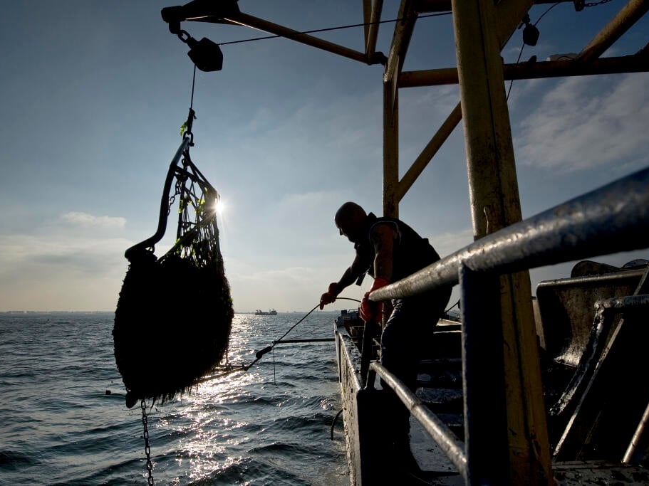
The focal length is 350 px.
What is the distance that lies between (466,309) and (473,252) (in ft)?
0.42

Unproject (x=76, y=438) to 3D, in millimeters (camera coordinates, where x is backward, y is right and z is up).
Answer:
(-8583, -6192, -4891)

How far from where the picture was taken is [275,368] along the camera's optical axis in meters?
17.8

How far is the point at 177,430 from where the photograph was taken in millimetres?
8950

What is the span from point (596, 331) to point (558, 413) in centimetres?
85

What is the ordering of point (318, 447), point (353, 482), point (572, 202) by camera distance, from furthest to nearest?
point (318, 447) > point (353, 482) > point (572, 202)

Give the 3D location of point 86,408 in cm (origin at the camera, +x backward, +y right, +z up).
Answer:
(-1134, -785, -545)

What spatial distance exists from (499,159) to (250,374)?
56.0 ft

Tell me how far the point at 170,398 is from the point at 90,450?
7971 millimetres

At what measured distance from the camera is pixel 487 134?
1970 mm

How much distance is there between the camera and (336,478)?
5.84 meters

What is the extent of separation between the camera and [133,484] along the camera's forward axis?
626 cm

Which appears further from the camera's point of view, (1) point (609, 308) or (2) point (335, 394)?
(2) point (335, 394)

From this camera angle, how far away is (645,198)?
0.36 m

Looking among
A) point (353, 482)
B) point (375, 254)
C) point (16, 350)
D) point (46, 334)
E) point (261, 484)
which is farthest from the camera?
point (46, 334)

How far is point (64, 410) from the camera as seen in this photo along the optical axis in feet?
36.3

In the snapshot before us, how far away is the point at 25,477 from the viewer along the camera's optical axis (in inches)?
267

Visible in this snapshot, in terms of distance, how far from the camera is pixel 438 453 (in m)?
2.59

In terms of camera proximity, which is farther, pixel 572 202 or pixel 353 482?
pixel 353 482

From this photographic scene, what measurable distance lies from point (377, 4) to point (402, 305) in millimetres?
3842

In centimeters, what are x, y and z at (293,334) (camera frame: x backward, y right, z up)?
(-5318, -481, -1394)

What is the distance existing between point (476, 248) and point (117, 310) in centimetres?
216

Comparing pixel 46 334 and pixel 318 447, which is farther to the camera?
pixel 46 334
